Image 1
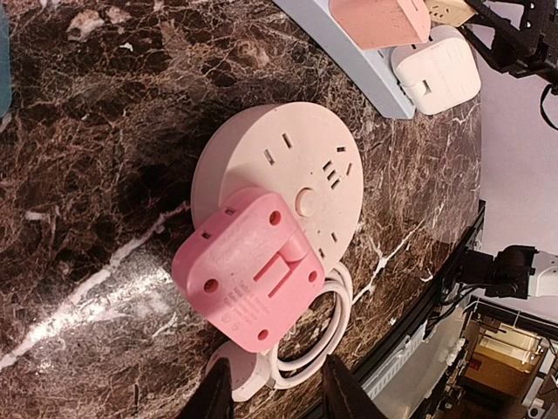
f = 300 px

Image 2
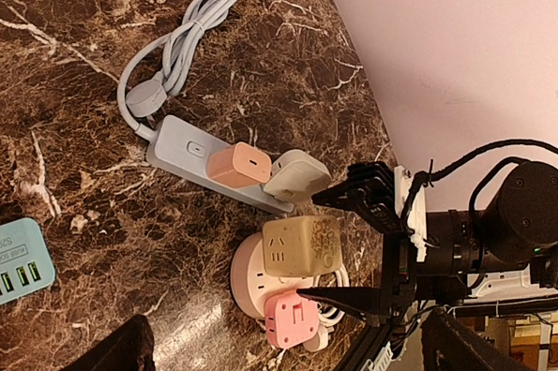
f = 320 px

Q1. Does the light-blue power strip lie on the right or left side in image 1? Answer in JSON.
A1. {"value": "right"}

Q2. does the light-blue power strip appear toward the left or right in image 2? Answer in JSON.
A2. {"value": "left"}

